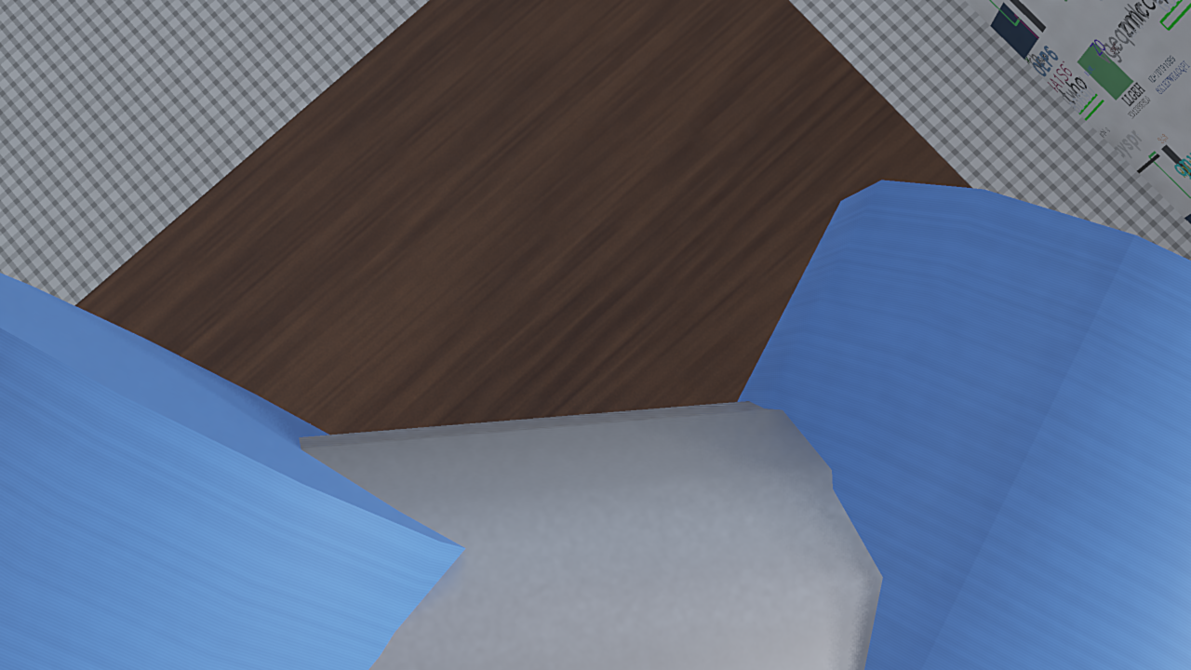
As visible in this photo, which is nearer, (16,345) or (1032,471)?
(16,345)

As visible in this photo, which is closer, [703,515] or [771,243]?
[703,515]

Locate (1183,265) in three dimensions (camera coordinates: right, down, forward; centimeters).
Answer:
(8.1, -1.0, 18.2)

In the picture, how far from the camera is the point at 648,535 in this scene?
0.18m

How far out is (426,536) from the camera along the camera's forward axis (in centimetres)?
16.8

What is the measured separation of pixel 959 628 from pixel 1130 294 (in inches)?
2.04

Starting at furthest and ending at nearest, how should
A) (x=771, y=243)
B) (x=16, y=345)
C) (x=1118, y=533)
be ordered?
(x=771, y=243), (x=1118, y=533), (x=16, y=345)

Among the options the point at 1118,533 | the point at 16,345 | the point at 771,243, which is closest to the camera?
the point at 16,345

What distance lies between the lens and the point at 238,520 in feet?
0.50

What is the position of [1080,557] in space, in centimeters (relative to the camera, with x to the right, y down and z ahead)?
(6.6, 3.0, 17.7)

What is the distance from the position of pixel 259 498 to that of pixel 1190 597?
0.12m

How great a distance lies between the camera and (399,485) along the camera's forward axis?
7.31 inches

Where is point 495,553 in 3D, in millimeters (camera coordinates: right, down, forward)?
(-14, 30, 178)

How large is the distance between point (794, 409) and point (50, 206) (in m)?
1.22

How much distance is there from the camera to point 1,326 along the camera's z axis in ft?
0.50

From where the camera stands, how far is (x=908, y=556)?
7.20 inches

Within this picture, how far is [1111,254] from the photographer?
0.18 metres

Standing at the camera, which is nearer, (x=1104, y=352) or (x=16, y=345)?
(x=16, y=345)

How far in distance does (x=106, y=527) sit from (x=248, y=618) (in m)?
0.02

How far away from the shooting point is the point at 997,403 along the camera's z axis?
0.18 metres

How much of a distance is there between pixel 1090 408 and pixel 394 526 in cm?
9.6

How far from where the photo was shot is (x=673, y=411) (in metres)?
0.21
